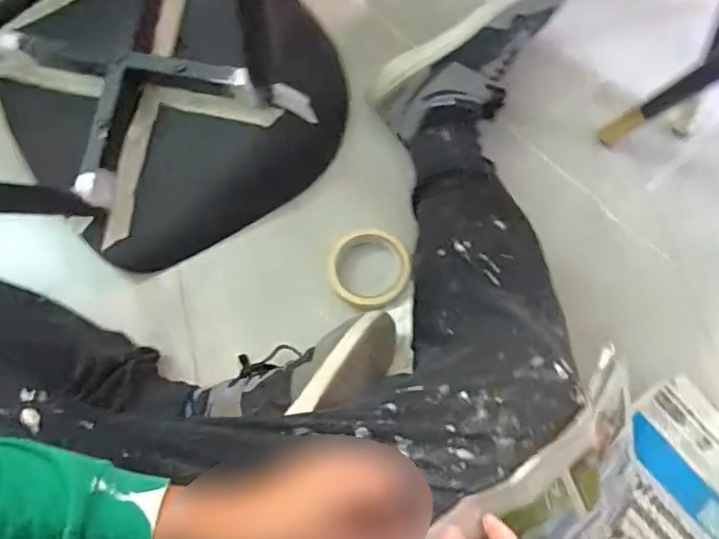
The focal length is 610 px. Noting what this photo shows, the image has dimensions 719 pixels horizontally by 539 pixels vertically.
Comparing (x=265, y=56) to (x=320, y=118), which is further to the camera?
(x=320, y=118)

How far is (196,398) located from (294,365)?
0.11 m

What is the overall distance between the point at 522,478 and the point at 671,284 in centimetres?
50.6

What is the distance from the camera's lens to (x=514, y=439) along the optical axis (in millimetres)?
461

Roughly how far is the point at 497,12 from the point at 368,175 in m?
0.25

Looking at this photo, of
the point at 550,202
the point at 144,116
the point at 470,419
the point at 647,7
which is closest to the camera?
the point at 470,419

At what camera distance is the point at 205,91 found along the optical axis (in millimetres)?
706

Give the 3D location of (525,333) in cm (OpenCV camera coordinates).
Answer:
(14.5, 5.6, 52.9)

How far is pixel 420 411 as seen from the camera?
49.4 cm

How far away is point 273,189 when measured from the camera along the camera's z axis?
30.08 inches

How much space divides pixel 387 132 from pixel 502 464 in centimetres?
44.3

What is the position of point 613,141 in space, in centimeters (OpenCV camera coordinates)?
(32.7, -16.4, 77.6)

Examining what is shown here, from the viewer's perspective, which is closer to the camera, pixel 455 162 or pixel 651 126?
pixel 455 162

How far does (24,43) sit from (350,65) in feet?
1.54

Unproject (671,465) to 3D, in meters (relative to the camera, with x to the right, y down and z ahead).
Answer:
(0.341, 0.215, 0.660)

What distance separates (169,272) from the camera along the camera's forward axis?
73.7cm

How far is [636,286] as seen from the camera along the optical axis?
84.3 cm

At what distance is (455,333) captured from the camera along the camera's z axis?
0.57 m

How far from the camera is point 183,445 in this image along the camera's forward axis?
0.51 meters

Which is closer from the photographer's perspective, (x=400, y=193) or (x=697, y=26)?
(x=400, y=193)

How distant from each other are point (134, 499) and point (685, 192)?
72.7 cm

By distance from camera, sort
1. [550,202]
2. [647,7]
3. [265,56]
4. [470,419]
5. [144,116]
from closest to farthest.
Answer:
[470,419], [265,56], [144,116], [550,202], [647,7]

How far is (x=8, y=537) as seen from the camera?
388 millimetres
